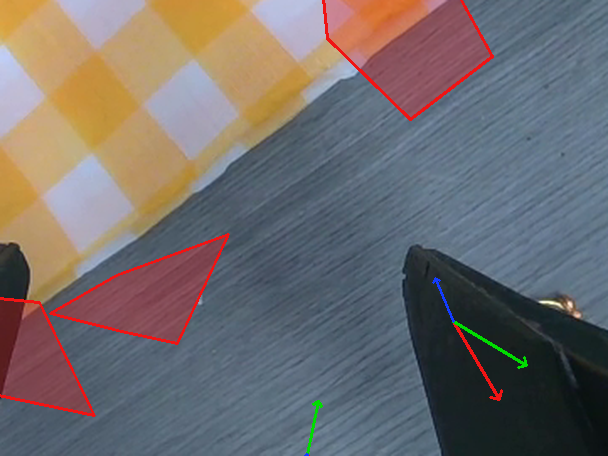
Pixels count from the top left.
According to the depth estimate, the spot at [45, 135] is 9 inches from the camera.
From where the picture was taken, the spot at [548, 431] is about 4 inches away.
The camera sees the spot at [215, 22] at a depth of 9 inches.
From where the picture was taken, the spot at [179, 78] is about 9 inches away.
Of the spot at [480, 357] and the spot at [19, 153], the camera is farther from the spot at [19, 153].
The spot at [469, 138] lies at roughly 9 inches from the camera.
